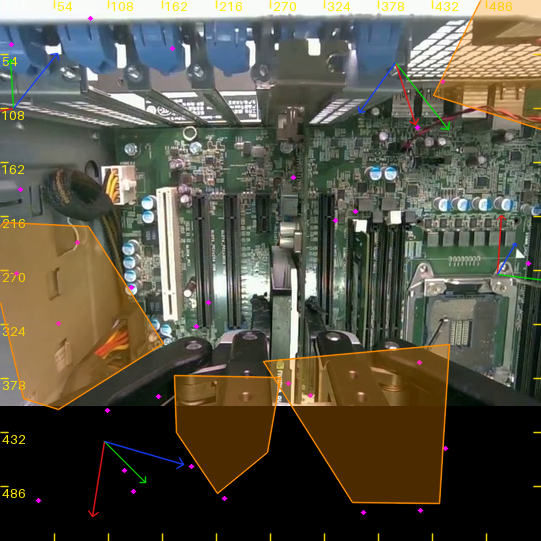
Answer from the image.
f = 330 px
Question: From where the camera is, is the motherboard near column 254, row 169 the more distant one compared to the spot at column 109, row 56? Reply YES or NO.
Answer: YES

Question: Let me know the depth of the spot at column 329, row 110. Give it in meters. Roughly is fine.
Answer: 0.15 m

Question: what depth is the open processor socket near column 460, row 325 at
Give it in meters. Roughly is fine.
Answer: 0.23 m

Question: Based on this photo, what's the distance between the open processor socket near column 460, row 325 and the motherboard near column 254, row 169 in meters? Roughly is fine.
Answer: 0.18 m

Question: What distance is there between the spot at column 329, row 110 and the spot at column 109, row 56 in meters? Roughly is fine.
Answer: 0.09 m

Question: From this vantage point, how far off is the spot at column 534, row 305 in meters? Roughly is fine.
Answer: 0.23 m

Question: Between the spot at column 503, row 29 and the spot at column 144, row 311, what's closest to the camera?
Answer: The spot at column 503, row 29

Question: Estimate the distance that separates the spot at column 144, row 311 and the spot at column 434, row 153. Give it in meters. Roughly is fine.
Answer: 0.22 m

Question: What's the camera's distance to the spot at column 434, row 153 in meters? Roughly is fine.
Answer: 0.21 m

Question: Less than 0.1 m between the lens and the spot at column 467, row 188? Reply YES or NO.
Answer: NO

